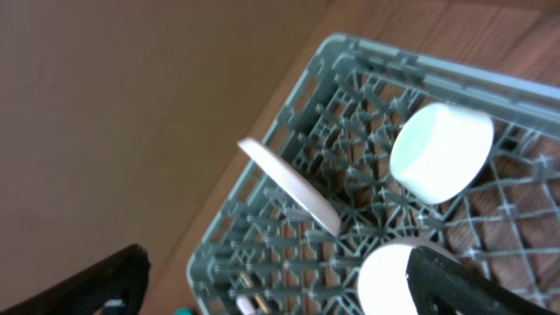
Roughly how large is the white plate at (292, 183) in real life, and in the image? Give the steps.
Physical span ≈ 15.5 cm
Opposite edges: (245, 138), (340, 228)
Span in pixels = √((340 - 245)² + (228 - 138)²) = 131 px
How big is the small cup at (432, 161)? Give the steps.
Physical span ≈ 10.5 cm
Opposite edges: (412, 192), (468, 108)
Span in pixels = √((468 - 412)² + (192 - 108)²) = 101 px
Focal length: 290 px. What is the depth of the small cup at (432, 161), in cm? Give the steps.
Depth = focal length × physical span / span in pixels = 290 × 10.5 / 101 = 30.1 cm
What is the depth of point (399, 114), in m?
0.434
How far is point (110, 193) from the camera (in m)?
0.545
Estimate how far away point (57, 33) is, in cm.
39.3
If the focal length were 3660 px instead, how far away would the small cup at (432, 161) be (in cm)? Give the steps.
Depth = focal length × physical span / span in pixels = 3660 × 10.5 / 101 = 380.5 cm
